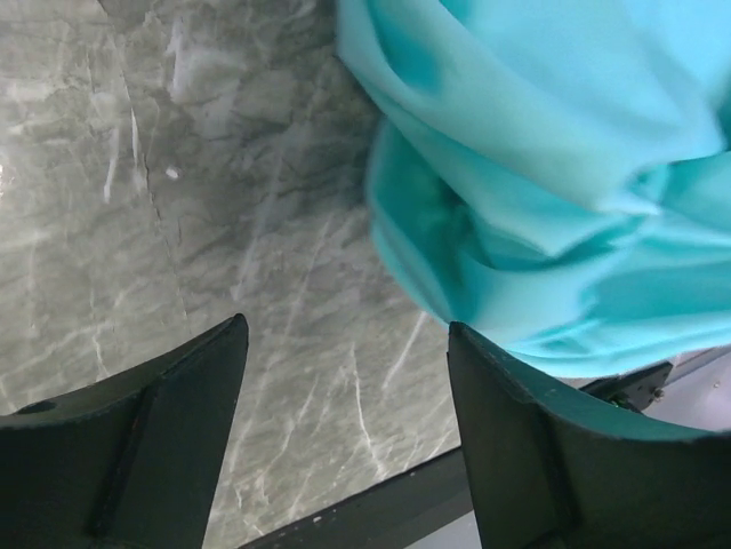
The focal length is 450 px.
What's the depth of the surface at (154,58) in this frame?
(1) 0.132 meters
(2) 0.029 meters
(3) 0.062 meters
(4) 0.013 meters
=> 1
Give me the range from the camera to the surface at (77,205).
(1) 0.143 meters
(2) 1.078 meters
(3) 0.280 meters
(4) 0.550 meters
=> 1
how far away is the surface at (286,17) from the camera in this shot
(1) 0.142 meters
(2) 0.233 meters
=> 1
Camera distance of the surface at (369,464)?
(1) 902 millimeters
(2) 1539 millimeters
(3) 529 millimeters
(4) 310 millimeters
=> 4
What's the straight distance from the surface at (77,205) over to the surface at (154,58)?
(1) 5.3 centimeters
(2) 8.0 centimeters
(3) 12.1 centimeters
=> 1
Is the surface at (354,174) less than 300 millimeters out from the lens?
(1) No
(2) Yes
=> 2
